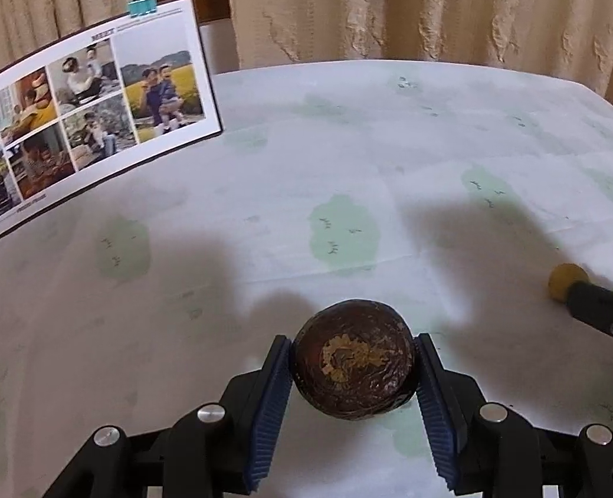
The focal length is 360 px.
Prompt: Compare the depth of the point at (x=230, y=477) and the point at (x=153, y=88). Which is farther?
Response: The point at (x=153, y=88) is the more distant one.

Prompt: Is the point at (x=345, y=478) nearer to the point the photo was taken from than the point at (x=92, y=413)? Answer yes or no.
Response: Yes.

Prompt: Along the viewing direction, how far away is the point at (x=190, y=238)? Measure in centimeters.
Response: Around 23.6 centimeters.

Prompt: I'm wondering how far the point at (x=190, y=238) is from the point at (x=230, y=477). Measure in centimeters.
Response: Roughly 19.2 centimeters.

Prompt: distance camera the point at (x=301, y=36)
Measure in centimeters.
Response: It's 57.5 centimeters away.

Prompt: Checking: how far is the point at (x=599, y=39) from my camera right now? Measure in centimeters.
Response: It's about 54.7 centimeters away.

Prompt: Please compute the straight-line distance between the point at (x=92, y=413) and the point at (x=301, y=36). Measure in centimeters.
Response: approx 63.6 centimeters

